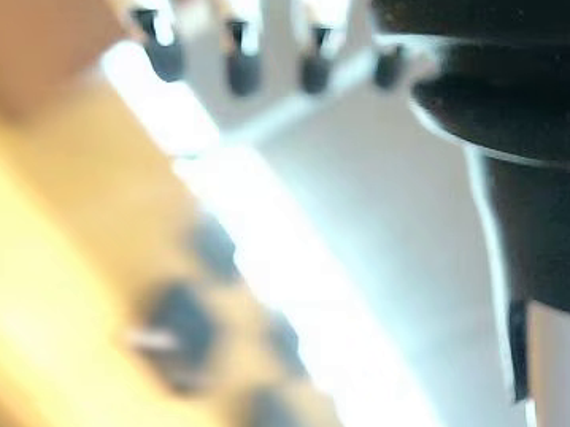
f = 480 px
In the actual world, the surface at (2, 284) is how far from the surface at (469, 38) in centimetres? 42.0 cm
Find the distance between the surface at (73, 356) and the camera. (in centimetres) The depth is 42.0 cm.
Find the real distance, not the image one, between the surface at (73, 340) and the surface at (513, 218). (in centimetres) Somewhere around 43.0 cm.
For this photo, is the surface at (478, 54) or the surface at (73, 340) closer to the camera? The nearer one is the surface at (478, 54).
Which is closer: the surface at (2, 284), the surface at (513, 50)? The surface at (513, 50) is closer.
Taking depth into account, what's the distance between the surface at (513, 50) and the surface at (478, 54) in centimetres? Straight line: 0.6 cm.
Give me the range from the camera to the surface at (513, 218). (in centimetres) Around 7.9 cm.
